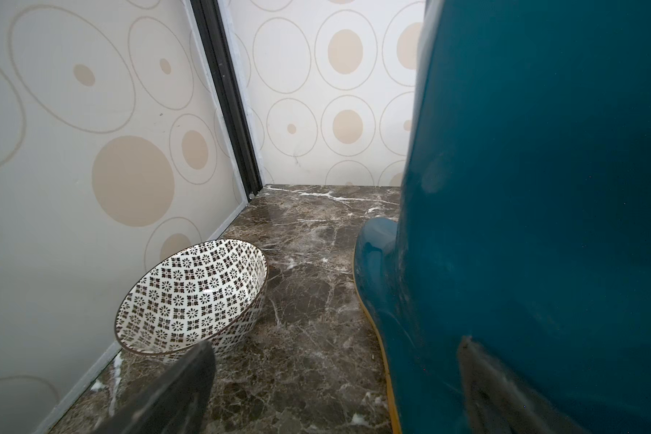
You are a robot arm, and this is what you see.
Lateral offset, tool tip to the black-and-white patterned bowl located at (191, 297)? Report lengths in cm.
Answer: 14.8 cm to the left
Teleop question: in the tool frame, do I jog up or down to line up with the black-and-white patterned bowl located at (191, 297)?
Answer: down
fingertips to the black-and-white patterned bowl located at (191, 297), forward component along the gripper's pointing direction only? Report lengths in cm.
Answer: 12.4 cm
